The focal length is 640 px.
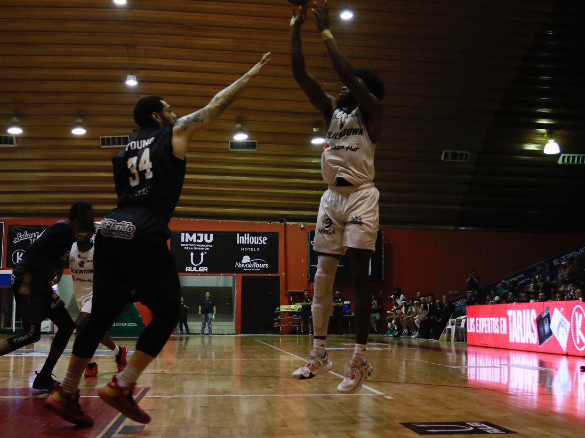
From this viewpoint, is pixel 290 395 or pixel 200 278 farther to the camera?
pixel 200 278

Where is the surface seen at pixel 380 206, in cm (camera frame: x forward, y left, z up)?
(2344, -327, 48)

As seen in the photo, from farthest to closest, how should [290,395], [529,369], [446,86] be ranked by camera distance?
[446,86], [529,369], [290,395]

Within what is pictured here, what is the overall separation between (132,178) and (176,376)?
3.70 m

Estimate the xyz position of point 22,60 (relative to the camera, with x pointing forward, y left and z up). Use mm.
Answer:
(17055, 7168, 4213)

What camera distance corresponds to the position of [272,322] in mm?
23545

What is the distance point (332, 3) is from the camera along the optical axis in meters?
15.5

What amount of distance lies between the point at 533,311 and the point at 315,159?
1054 centimetres

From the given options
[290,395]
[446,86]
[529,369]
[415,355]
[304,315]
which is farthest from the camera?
[304,315]

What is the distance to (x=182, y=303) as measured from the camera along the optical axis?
75.2 feet

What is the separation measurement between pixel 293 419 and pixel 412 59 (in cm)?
1480

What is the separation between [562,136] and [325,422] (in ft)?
60.2

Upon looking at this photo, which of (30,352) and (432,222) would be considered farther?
(432,222)

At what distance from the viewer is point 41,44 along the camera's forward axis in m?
16.5

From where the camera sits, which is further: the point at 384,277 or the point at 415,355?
the point at 384,277

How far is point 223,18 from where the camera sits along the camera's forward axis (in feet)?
52.3

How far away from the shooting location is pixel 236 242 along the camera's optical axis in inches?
933

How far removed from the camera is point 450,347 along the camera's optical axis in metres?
14.2

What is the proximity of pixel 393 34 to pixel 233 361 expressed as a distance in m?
10.6

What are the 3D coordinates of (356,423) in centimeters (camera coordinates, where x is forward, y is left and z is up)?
(380, -38, -122)

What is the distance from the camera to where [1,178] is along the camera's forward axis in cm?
2172

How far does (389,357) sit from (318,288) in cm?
572

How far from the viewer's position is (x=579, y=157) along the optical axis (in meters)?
20.6
